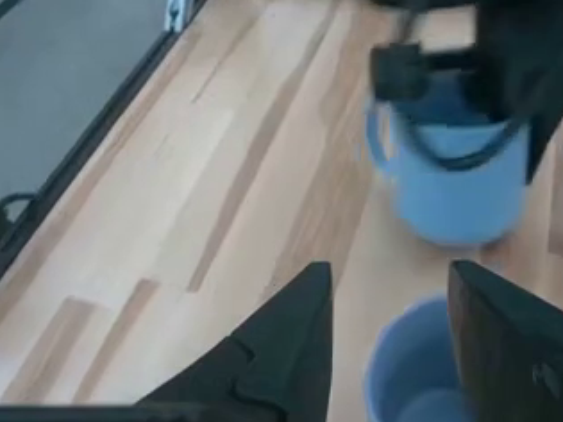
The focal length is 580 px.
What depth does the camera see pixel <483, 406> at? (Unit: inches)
3.4
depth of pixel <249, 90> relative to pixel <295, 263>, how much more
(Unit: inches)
4.7
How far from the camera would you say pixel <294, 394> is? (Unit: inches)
2.6
